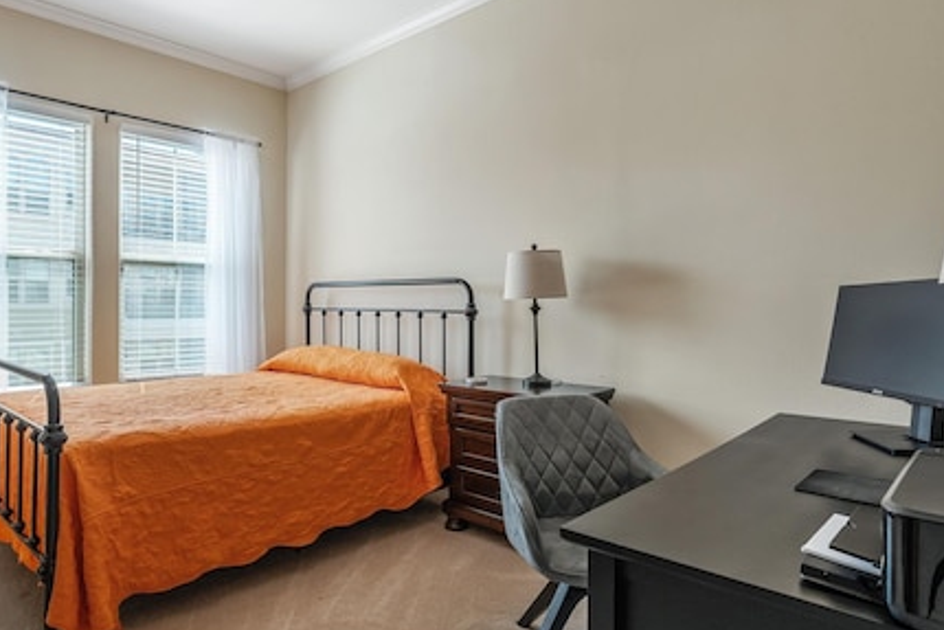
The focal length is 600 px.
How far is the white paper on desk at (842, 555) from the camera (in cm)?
90.0
